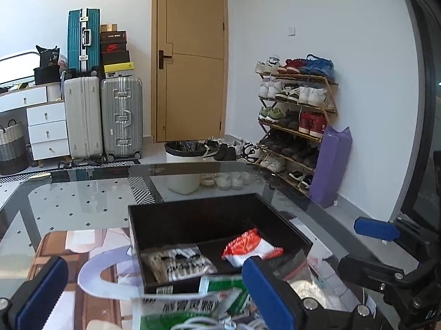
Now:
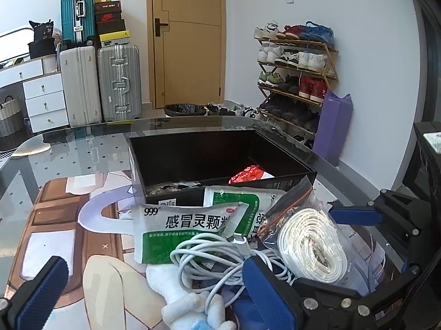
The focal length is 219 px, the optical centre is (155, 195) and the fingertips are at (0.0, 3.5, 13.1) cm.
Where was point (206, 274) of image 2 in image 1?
out of view
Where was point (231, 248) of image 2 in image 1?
out of view
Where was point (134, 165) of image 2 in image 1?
[133, 233]
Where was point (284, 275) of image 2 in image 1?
out of view
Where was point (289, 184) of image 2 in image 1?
[283, 260]
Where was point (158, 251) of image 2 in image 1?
[155, 328]
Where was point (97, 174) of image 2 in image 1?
[96, 231]
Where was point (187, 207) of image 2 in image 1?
[183, 295]
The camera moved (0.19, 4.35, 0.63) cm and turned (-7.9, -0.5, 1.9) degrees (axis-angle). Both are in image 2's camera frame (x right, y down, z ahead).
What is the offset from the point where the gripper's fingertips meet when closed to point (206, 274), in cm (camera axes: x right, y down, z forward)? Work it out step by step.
Same point in image 1: out of view, so can't triangulate
Depth by eye ≈ 15.1 cm
Right of the camera ≈ 3.7 cm
Down from the camera ≈ 5.8 cm
From the fingertips = (right, down, depth) - fingertips = (3.7, 5.8, 15.1) - (0.0, 3.5, 13.1) = (3.7, 2.3, 2.0) cm
Would the fingertips close on that exact spot? no
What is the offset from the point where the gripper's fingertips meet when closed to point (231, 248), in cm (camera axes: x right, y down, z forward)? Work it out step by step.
Same point in image 1: out of view, so can't triangulate
Depth by eye ≈ 13.9 cm
Right of the camera ≈ 5.1 cm
Down from the camera ≈ 3.6 cm
From the fingertips = (right, down, depth) - fingertips = (5.1, 3.6, 13.9) - (0.0, 3.5, 13.1) = (5.1, 0.1, 0.8) cm
Would the fingertips close on that exact spot? no
